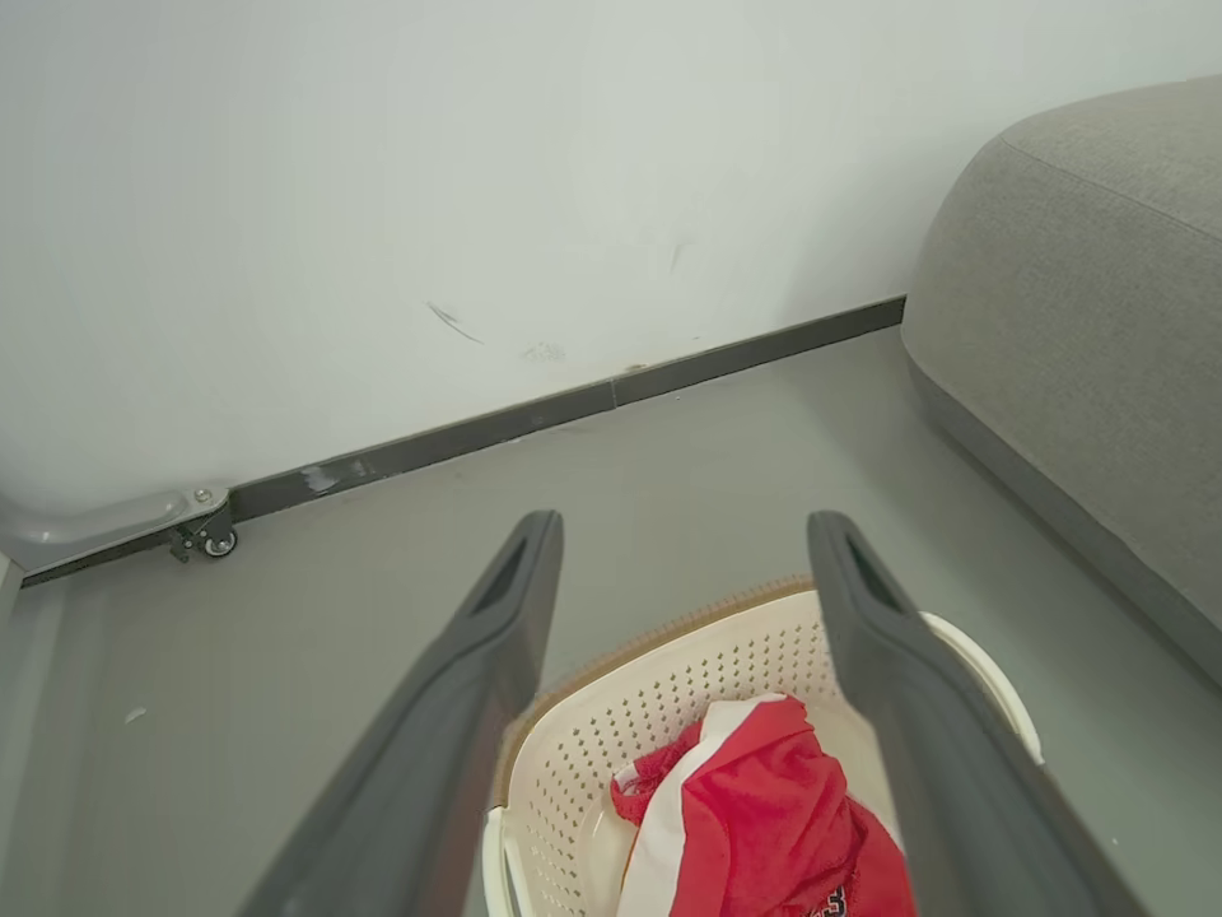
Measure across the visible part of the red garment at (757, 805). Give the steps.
Real span: about 18.1 cm
Endpoints: (615, 805), (859, 805)
Span in pixels = 859 - 615 = 244 px
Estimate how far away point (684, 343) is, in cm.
81.9
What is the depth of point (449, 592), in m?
0.652
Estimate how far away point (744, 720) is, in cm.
46.5
